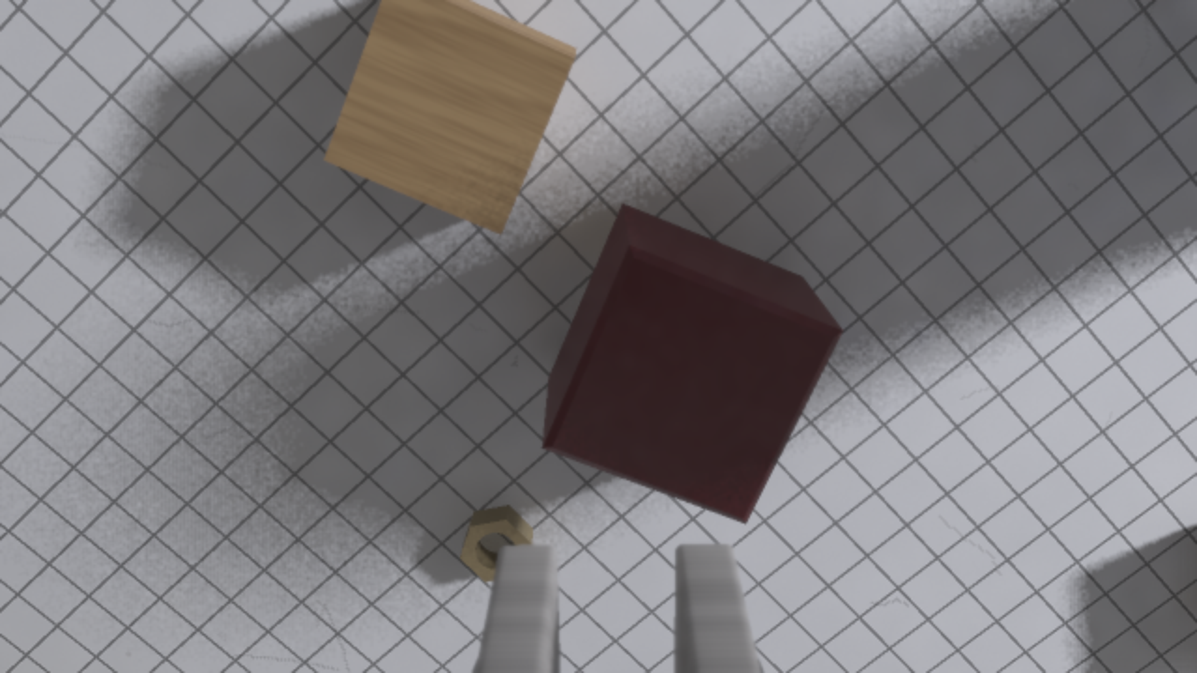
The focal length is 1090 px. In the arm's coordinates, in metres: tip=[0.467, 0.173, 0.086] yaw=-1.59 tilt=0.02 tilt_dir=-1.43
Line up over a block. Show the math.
Block: at (687, 365)
Going straight down, the gripper lands at: (606, 406)
Gap right in the image ≈ 0.014 m
Gap up in the image ≈ 0.007 m
Image right, in the arm's axes = (cos(yaw), sin(yaw)) = (cos(-1.59), sin(-1.59)) = (-0.019, -1.000)
Image up, in the arm's axes = (-sin(yaw), cos(yaw)) = (1.000, -0.019)
Move = gap right * image right + gap up * image up = 0.014 * (-0.019, -1.000) + 0.007 * (1.000, -0.019) = (0.007, -0.014) m
New position = tip + move = (0.467, 0.173) + (0.007, -0.014) = (0.474, 0.159) m
Length of the move = sqrt(0.007^2 + (-0.014)^2) = 0.016 m
Lined up already (within 0.02 m)? 0.016 < 0.02, so yes
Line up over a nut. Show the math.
Nut: at (487, 526)
Going straight down, the gripper lands at: (606, 406)
Gap right in the image ≈ -0.023 m
Gap up in the image ≈ -0.036 m
Image right, in the arm's axes = (cos(yaw), sin(yaw)) = (cos(-1.59), sin(-1.59)) = (-0.019, -1.000)
Image up, in the arm's axes = (-sin(yaw), cos(yaw)) = (1.000, -0.019)
Move = gap right * image right + gap up * image up = -0.023 * (-0.019, -1.000) + (-0.036) * (1.000, -0.019) = (-0.036, 0.024) m
New position = tip + move = (0.467, 0.173) + (-0.036, 0.024) = (0.431, 0.197) m
Length of the move = sqrt((-0.036)^2 + 0.024^2) = 0.043 m
Lined up already (within 0.02 m)? 0.043 >= 0.02, so no
